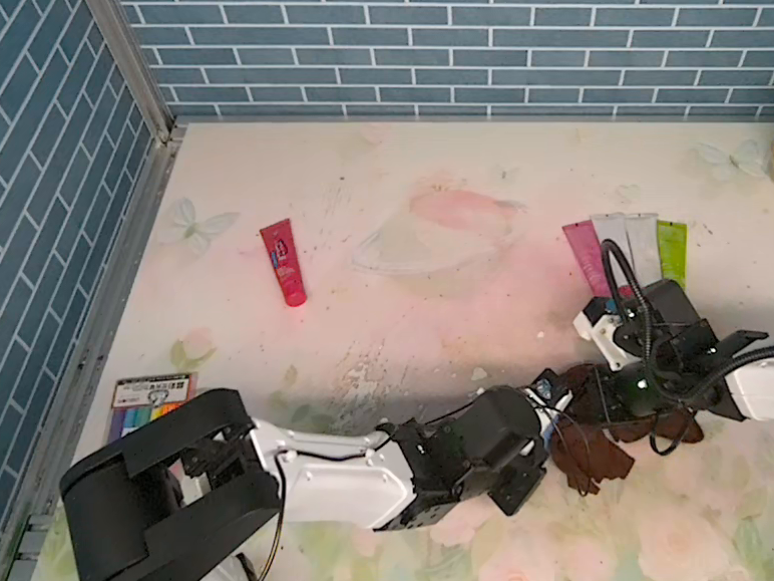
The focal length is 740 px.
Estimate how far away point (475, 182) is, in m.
1.157
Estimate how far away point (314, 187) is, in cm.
114.7
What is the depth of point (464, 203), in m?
1.128
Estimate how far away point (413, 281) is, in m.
1.036
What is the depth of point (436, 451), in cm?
68.9
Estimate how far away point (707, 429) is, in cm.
89.8
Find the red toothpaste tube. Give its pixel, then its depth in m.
(280, 241), 1.058 m
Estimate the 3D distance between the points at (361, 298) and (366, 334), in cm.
5.7
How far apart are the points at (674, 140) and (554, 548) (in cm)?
67.1
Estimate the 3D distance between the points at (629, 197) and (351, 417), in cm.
52.1
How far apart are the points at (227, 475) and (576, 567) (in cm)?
47.1
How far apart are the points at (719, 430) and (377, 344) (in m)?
0.444
